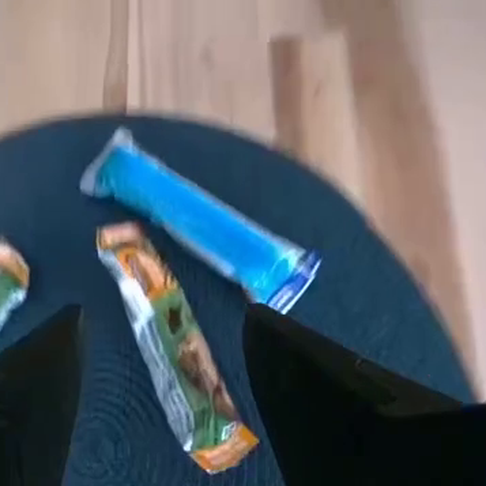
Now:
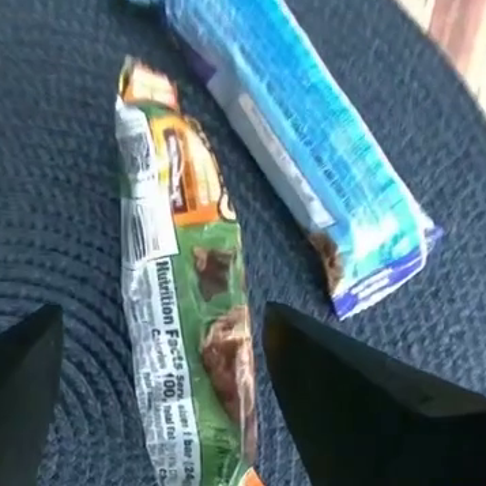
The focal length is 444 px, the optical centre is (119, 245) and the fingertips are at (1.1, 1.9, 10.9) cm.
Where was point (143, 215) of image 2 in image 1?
[129, 301]
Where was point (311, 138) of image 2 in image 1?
[204, 233]
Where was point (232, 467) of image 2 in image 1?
[209, 419]
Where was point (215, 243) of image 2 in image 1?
[171, 302]
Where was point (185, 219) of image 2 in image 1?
[152, 295]
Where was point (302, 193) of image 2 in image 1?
[213, 261]
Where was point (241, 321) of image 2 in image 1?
[193, 340]
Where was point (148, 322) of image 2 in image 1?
[149, 353]
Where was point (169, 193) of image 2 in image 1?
[139, 286]
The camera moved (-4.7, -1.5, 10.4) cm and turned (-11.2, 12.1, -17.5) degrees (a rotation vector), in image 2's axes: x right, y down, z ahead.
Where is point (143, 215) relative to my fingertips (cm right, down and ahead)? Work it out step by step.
Match in image 1: (129, 301)
Lens distortion: small
Corrected for the turn = (129, 301) rotated by (11.2, -12.1, 17.5) degrees = (31, 201)
Parallax in x = 31 − 143 = -112 px
Pixels from centre = 31 − 119 = -88 px
Depth = (focal length × move right − pixels from centre × move ahead) ÷ parallax = (444 × (-4.7) − (-88) × 10.4) ÷ (-112) = (-2086.8 − (-915.2)) ÷ (-112) = -1171.6 ÷ (-112) = 10.5 cm
Right of the camera = (x − centre x) × depth ÷ focal length = (143 − 119) × 10.5 ÷ 444 = 0.6 cm
Down from the camera = (y − centre y) × depth ÷ focal length = (215 − 245) × 10.5 ÷ 444 = -0.7 cm
From the fingertips = (right, down, depth) − fingertips = (0.6, -0.7, 10.5) − (1.1, 1.9, 10.9) = (-0.5, -2.6, -0.4) cm
Would the fingertips close on that exact spot? no
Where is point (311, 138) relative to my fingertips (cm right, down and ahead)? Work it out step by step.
Match in image 1: (204, 233)
Lens distortion: small
Corrected for the turn = (204, 233) rotated by (11.2, -12.1, 17.5) degrees = (124, 159)
Parallax in x = 124 − 311 = -187 px
Pixels from centre = 124 − 119 = 5 px
Depth = (focal length × move right − pixels from centre × move ahead) ÷ parallax = (444 × (-4.7) − 5 × 10.4) ÷ (-187) = (-2086.8 − 52) ÷ (-187) = -2138.8 ÷ (-187) = 11.4 cm
Right of the camera = (x − centre x) × depth ÷ focal length = (311 − 119) × 11.4 ÷ 444 = 4.9 cm
Down from the camera = (y − centre y) × depth ÷ focal length = (138 − 245) × 11.4 ÷ 444 = -2.7 cm
From the fingertips = (right, down, depth) − fingertips = (4.9, -2.7, 11.4) − (1.1, 1.9, 10.9) = (3.8, -4.6, 0.5) cm
Would the fingertips close on that exact spot? no
